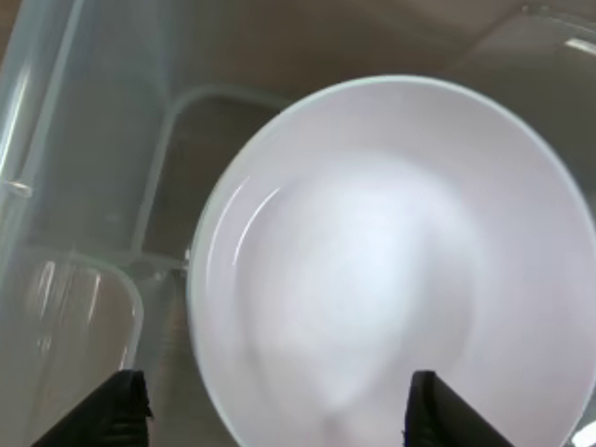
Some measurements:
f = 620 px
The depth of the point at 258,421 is 6.6 inches.
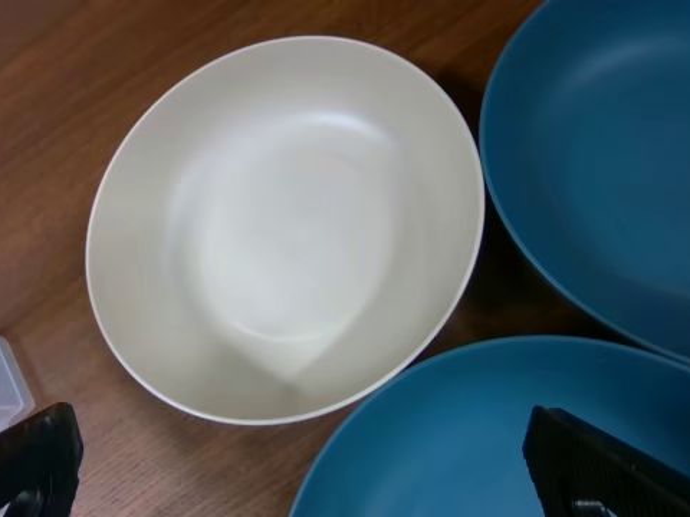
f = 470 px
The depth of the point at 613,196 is 9.5 inches.
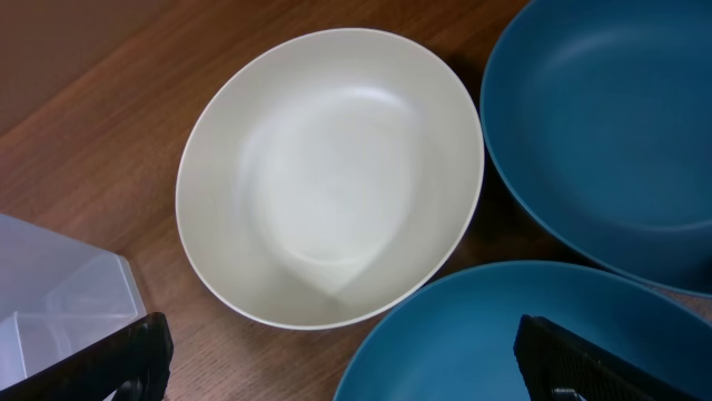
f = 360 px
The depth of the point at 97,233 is 12.6 inches.
